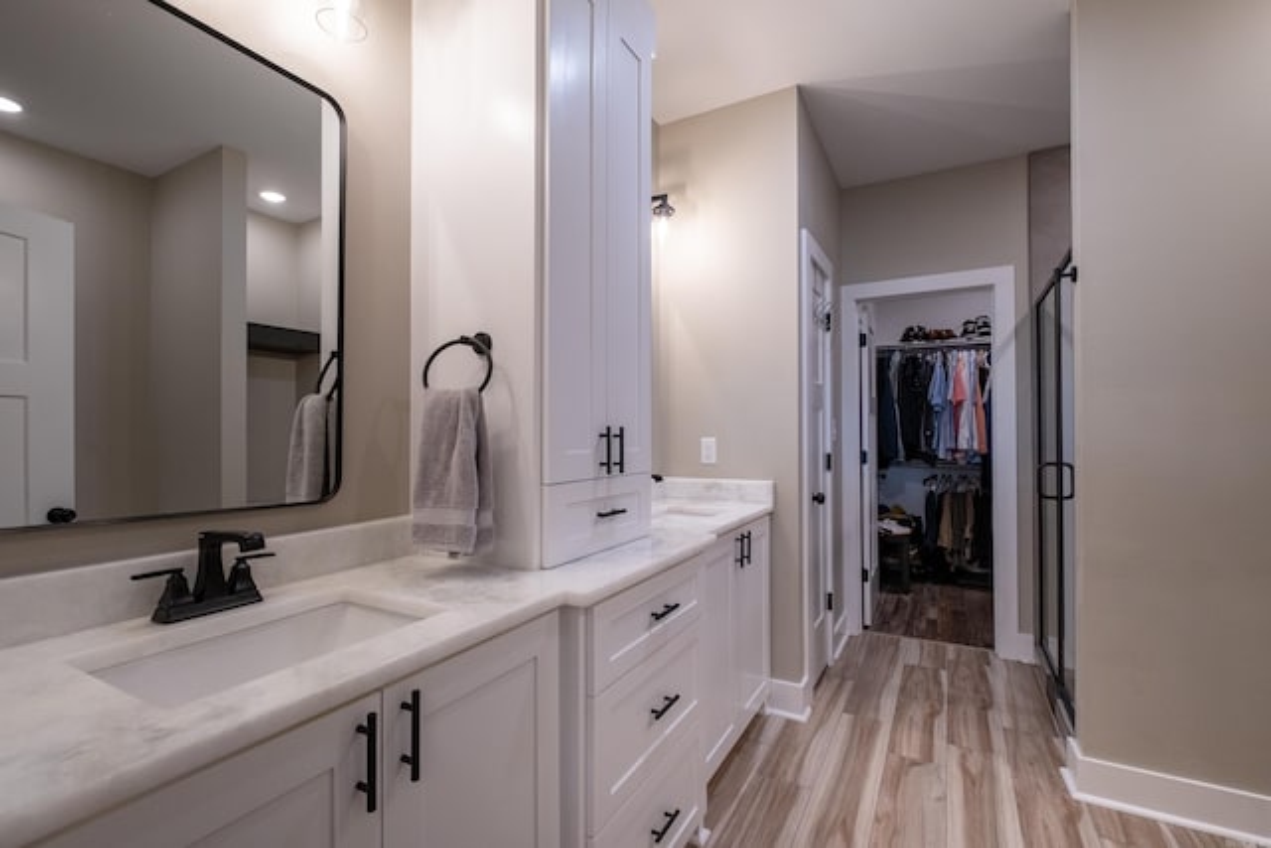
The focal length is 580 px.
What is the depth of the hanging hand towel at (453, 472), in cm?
134.0
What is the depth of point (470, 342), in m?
1.429
